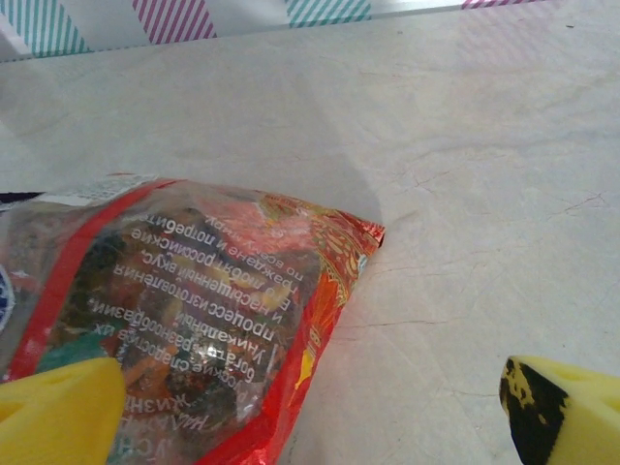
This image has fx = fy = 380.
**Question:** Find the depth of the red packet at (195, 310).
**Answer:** Approximately 5 inches.

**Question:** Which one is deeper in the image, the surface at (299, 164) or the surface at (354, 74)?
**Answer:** The surface at (354, 74), by depth.

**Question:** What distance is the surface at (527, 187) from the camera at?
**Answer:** That's 9 inches.

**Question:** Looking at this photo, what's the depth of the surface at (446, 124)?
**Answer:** It's roughly 11 inches from the lens.

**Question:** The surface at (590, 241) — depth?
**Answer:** It's 8 inches away.

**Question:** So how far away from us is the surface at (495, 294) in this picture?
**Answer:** About 8 inches from the camera.

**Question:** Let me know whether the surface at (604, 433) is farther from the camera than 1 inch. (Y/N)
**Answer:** Y.

